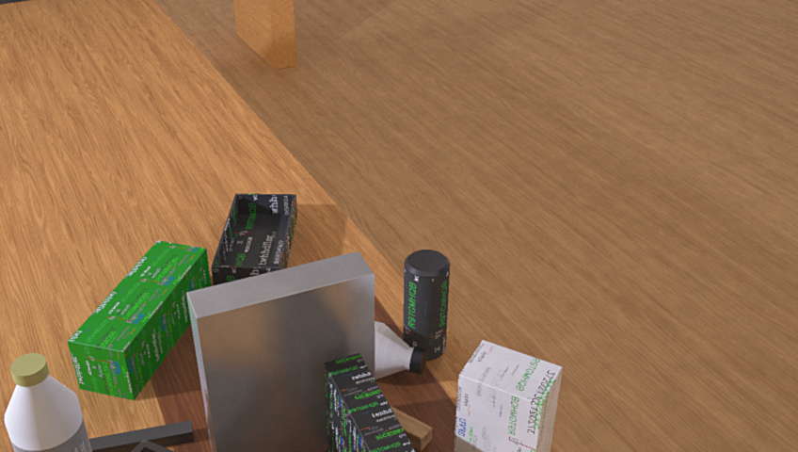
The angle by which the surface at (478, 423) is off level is 90°.
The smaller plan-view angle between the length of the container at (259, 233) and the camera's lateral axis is 89°.
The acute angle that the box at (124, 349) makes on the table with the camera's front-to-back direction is 14°.
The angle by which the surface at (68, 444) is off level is 90°.
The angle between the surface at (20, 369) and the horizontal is 0°.
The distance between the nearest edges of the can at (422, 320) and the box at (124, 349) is 273 mm.
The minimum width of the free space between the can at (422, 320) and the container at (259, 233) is 194 mm.
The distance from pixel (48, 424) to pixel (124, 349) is 182 mm.
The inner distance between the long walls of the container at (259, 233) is 84 mm.
